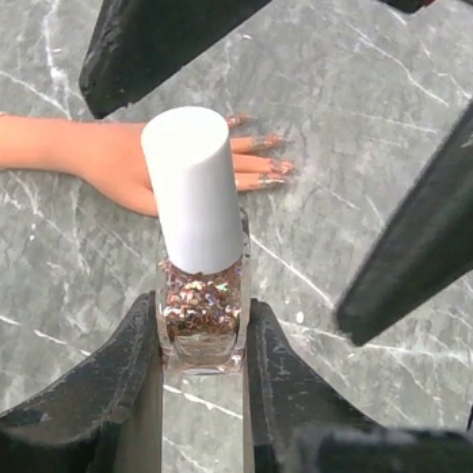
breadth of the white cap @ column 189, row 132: 1.4 cm.
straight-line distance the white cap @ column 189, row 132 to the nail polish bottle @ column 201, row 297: 3.6 cm.
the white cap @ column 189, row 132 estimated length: 3.2 cm.
